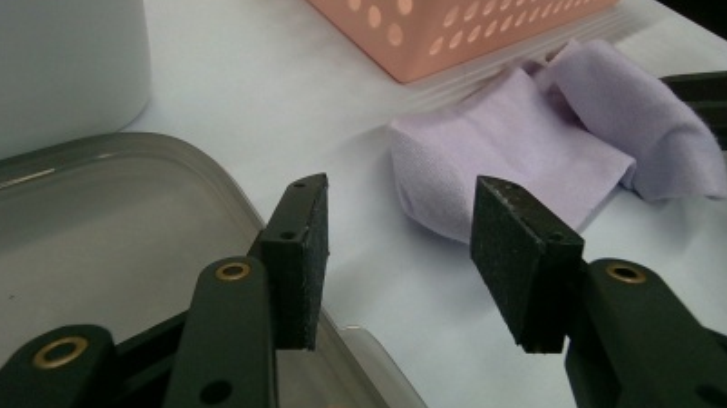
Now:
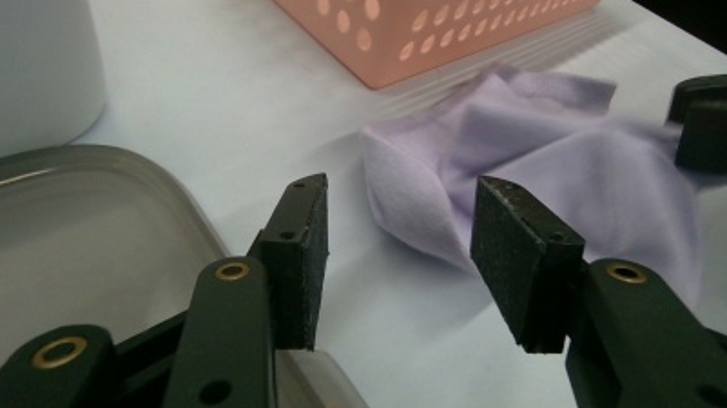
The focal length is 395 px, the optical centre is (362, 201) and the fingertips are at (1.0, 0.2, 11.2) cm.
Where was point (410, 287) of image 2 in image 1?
[435, 272]
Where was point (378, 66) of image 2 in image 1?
[407, 60]
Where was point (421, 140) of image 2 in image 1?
[446, 133]
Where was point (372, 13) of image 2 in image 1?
[404, 9]
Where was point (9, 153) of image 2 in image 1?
[62, 140]
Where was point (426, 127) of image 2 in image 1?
[452, 121]
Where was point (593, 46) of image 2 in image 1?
[614, 43]
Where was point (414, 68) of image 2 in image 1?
[442, 62]
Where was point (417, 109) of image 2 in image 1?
[445, 103]
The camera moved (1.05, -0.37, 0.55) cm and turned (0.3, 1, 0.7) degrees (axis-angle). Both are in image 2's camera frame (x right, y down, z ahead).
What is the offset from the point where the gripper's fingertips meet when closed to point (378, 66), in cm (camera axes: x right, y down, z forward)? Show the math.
Same point in image 1: (407, 60)
Lens distortion: small, but the point shifts too little to triangulate reliably
Depth ≈ 18.2 cm
Right of the camera = (x − centre x) × depth / focal length = (378 − 362) × 18.2 / 395 = 0.7 cm
Down from the camera = (y − centre y) × depth / focal length = (66 − 201) × 18.2 / 395 = -6.2 cm
Offset = (right, down, depth) − fingertips = (0.7, -6.2, 18.2) − (1.0, 0.2, 11.2) = (-0.3, -6.4, 7.0) cm
Would the fingertips close on that exact spot? no
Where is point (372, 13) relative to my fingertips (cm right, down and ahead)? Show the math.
Same point in image 1: (404, 9)
Lens distortion: small
Corrected for the turn = (404, 9) rotated by (-0.3, -1, -0.7) degrees = (395, 11)
Shift in x = 395 − 372 = 23 px
Pixels from centre = 395 − 362 = 33 px
Depth = (focal length × move right − pixels from centre × move ahead) / shift = (395 × 1.05 − 33 × 0.55) / 23 = (414.75 − 18.15) / 23 = 396.6 / 23 = 17.2 cm
Right of the camera = (x − centre x) × depth / focal length = (372 − 362) × 17.2 / 395 = 0.4 cm
Down from the camera = (y − centre y) × depth / focal length = (13 − 201) × 17.2 / 395 = -8.2 cm
Offset = (right, down, depth) − fingertips = (0.4, -8.2, 17.2) − (1.0, 0.2, 11.2) = (-0.6, -8.4, 6.0) cm
Would the fingertips close on that exact spot? no
